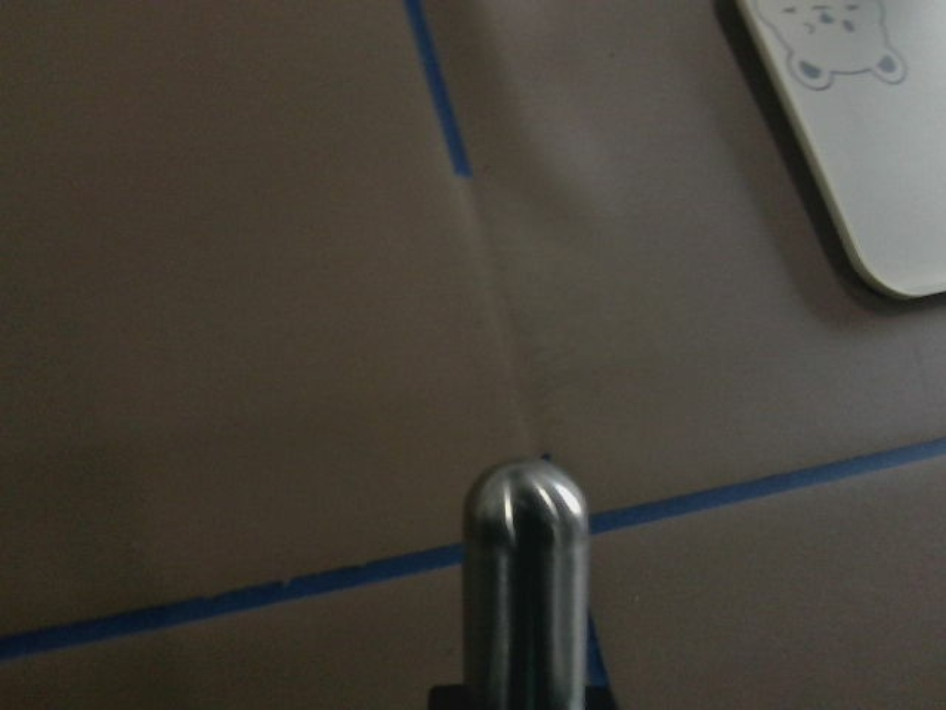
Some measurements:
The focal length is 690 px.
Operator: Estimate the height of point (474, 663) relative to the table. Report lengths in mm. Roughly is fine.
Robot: Approx. 190 millimeters.
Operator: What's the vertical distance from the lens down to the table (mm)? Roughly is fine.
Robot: Approx. 339 millimeters.
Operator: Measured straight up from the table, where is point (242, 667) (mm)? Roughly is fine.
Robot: Approx. 0 millimeters.
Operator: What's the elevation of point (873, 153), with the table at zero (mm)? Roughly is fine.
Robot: Approx. 15 millimeters.
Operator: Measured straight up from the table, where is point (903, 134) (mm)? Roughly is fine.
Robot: Approx. 15 millimeters.
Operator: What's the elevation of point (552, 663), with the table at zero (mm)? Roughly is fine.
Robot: Approx. 196 millimeters.
